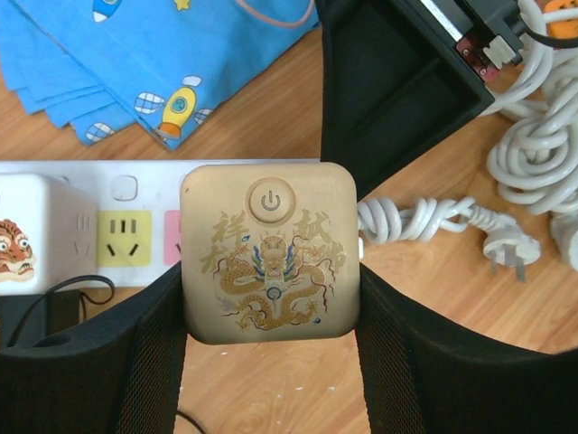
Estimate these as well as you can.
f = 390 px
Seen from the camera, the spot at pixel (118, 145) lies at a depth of 27 centimeters.
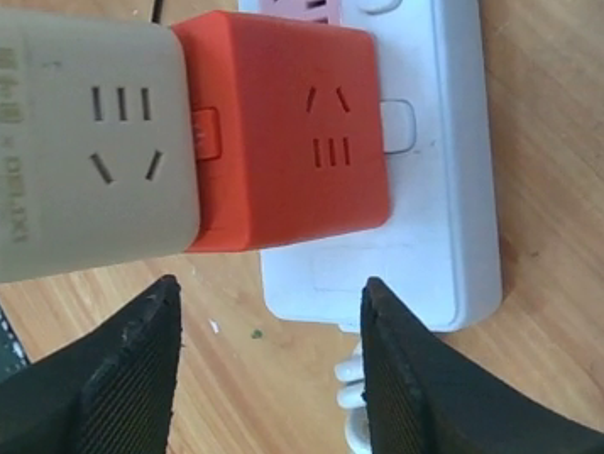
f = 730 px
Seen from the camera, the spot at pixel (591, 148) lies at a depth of 21 centimeters.
